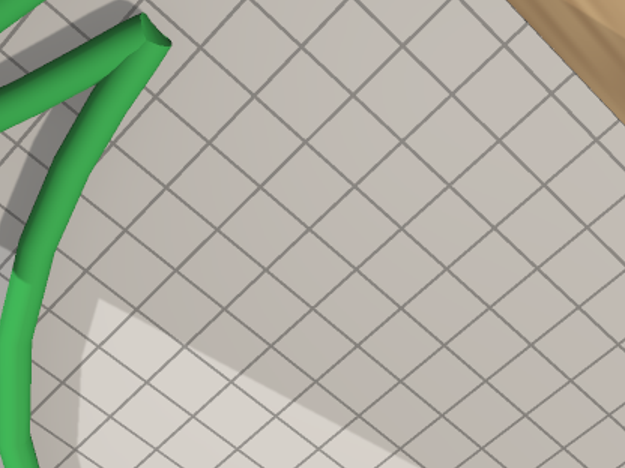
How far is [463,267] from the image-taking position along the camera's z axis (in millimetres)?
180

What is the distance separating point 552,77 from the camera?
164 mm

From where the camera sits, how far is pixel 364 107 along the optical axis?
0.168 metres

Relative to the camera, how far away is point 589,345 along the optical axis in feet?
0.611

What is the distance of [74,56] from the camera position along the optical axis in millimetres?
161

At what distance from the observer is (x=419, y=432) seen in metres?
0.198

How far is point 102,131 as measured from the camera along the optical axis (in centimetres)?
16.6

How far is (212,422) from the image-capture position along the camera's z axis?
0.199 m
